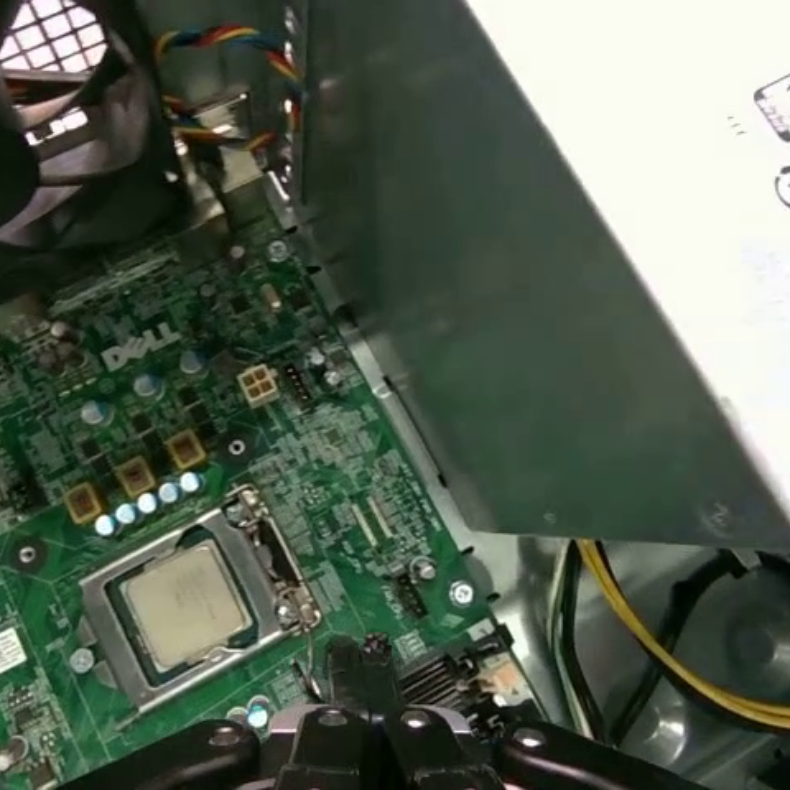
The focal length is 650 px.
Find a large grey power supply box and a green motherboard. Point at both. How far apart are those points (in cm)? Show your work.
Large grey power supply box: at (576, 206), depth ≈ 8.9 cm
Green motherboard: at (181, 394), depth ≈ 22.0 cm
Difference in the image plane ≈ 8.5 cm
Depth difference = 22.0 - 8.9 = 13.1 cm
Straight-line distance = sqrt(difference in the image plane^2 + depth difference^2) = sqrt(8.5^2 + 13.1^2) = 15.6 cm
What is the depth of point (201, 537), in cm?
21.0
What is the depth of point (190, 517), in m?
0.210
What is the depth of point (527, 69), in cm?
8.9
